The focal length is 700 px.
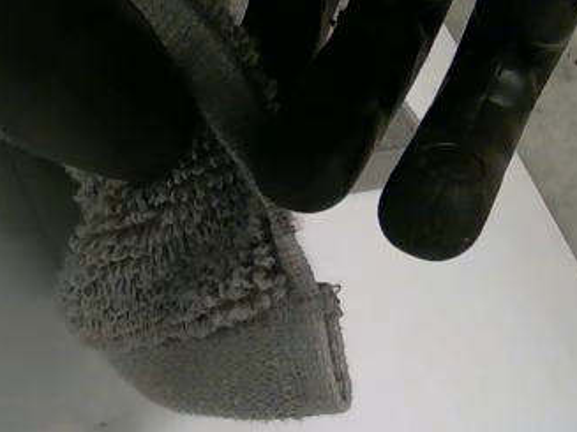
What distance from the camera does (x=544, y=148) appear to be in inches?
25.46

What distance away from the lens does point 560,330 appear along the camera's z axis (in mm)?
522

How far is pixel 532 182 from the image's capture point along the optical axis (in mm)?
649

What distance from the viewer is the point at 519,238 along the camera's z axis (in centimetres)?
55.3
